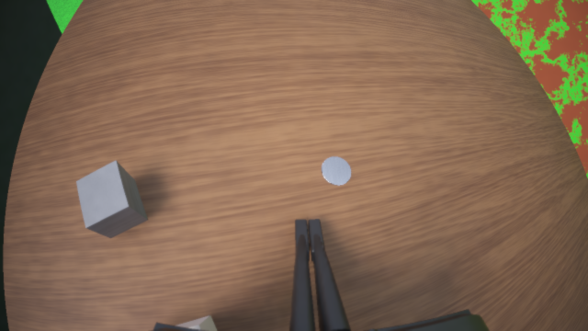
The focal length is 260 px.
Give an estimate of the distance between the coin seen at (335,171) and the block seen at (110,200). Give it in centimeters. 15.3
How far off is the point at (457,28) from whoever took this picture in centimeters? 35.5
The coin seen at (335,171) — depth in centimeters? 18.9
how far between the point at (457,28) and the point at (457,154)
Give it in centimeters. 29.7
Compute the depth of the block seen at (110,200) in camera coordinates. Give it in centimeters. 12.3
